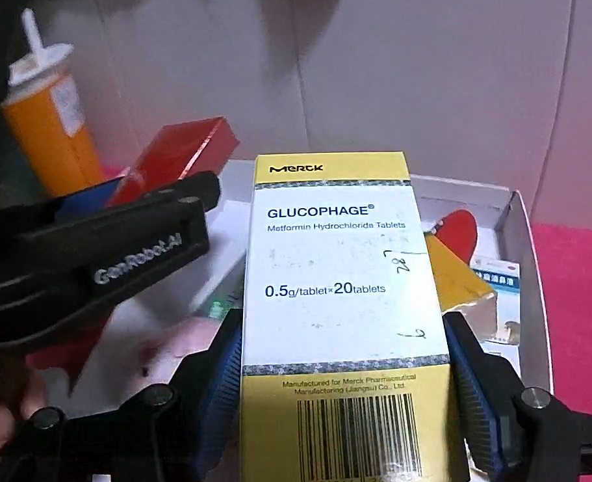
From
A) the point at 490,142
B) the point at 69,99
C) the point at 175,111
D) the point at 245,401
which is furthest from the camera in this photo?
the point at 175,111

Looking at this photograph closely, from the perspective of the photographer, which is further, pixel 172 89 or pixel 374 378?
pixel 172 89

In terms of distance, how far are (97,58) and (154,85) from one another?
0.081m

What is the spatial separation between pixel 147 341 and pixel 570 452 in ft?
0.600

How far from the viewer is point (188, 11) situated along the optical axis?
0.277m

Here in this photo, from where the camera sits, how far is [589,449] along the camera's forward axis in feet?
0.189

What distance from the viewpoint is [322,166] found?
5.61 inches

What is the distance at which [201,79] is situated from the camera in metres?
0.319

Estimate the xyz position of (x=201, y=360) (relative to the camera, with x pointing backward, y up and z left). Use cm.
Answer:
(-9.7, -3.0, 2.4)

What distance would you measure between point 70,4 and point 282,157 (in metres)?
0.340

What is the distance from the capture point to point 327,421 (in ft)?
0.302

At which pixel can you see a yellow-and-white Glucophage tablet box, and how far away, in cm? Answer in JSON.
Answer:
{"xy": [342, 285], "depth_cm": 11.3}

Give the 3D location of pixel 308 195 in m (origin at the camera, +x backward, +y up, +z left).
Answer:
(-0.134, 0.015, -0.004)

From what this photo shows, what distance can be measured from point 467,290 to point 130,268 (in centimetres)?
12.5

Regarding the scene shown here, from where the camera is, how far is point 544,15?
188mm

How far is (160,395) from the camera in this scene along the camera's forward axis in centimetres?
8.1

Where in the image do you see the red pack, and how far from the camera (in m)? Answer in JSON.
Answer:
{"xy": [180, 155], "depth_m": 0.198}

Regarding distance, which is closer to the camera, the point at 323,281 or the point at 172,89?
the point at 323,281

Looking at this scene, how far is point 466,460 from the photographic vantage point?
3.26 inches
